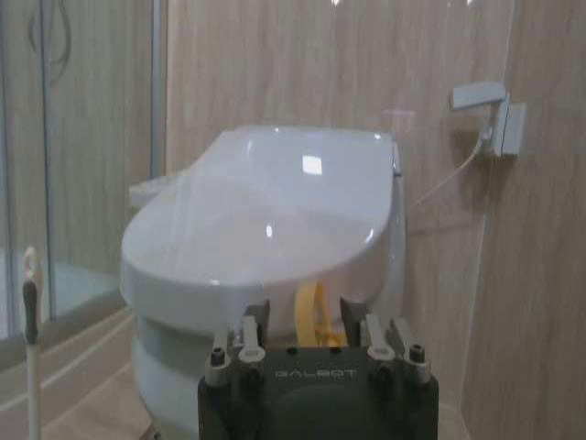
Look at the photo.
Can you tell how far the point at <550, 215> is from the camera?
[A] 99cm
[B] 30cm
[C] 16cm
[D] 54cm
D
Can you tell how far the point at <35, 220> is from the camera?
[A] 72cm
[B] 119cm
A
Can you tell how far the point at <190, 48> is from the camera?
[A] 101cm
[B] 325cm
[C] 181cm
A
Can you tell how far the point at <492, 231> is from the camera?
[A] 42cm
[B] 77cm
B
